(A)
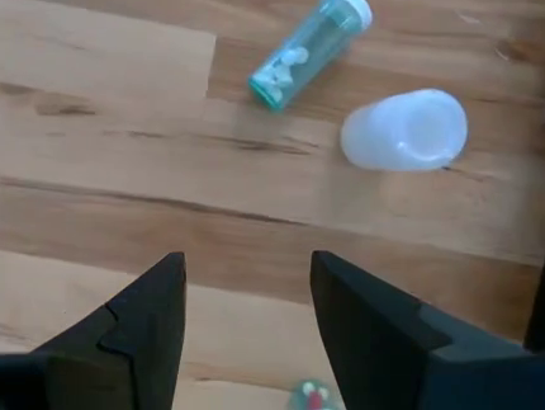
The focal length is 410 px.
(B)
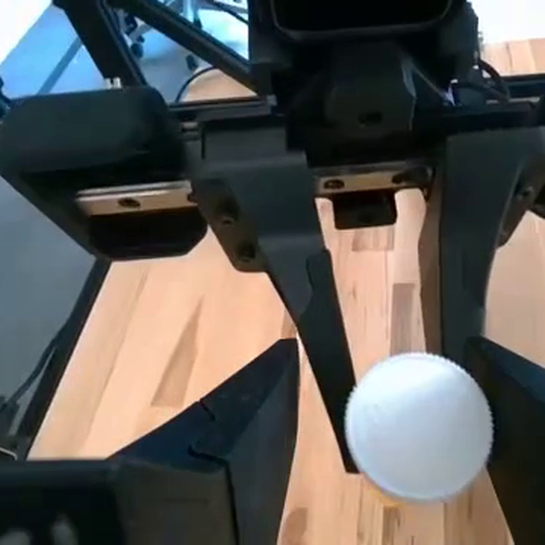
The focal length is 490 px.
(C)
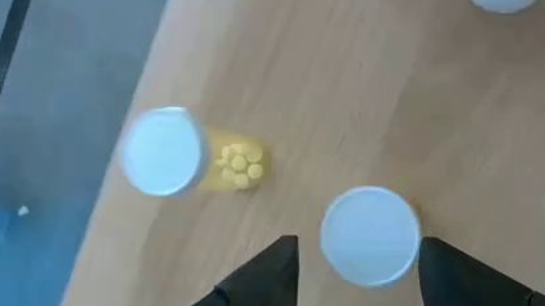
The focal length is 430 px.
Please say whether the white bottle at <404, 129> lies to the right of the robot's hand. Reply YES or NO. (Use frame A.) YES.
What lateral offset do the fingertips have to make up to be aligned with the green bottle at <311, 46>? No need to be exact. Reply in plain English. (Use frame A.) 0.04 m to the right, approximately.
